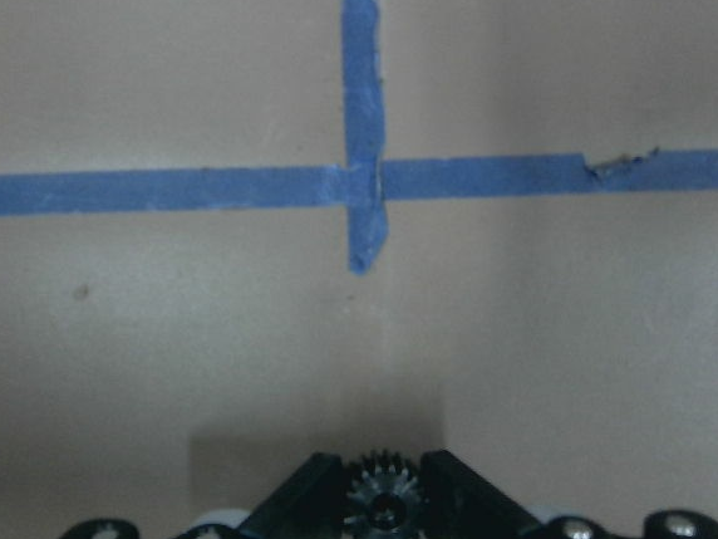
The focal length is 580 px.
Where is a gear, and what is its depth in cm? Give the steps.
Position in the image: (384, 496)
Edges: (347, 498), (422, 505)
Size in the image = sqrt((422 - 347)^2 + (505 - 498)^2) = 75 px
Actual size ≈ 1.7 cm
Distance = focal length * actual size / size in the image = 580 * 1.7 / 75 = 13.1 cm
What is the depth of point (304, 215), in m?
0.14
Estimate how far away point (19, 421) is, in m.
0.15
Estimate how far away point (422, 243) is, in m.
0.15
